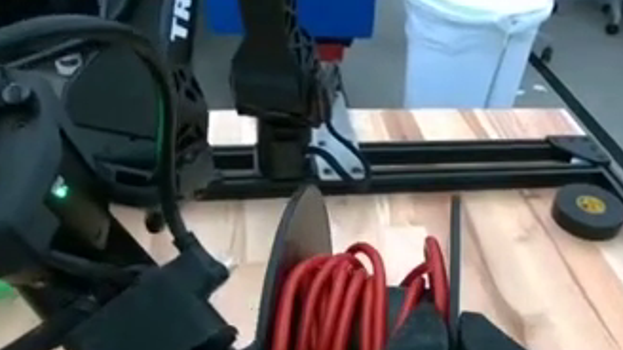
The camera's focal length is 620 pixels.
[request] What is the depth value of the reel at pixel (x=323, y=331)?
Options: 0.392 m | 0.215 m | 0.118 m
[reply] 0.118 m
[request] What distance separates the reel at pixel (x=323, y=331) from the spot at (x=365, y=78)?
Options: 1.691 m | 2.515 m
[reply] 2.515 m
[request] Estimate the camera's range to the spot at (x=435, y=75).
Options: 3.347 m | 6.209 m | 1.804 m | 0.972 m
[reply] 1.804 m
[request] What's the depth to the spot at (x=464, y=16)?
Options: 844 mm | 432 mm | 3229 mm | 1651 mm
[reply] 1651 mm
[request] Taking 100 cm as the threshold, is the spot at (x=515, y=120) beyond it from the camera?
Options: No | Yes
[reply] No
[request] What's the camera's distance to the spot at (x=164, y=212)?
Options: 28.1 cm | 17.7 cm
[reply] 28.1 cm
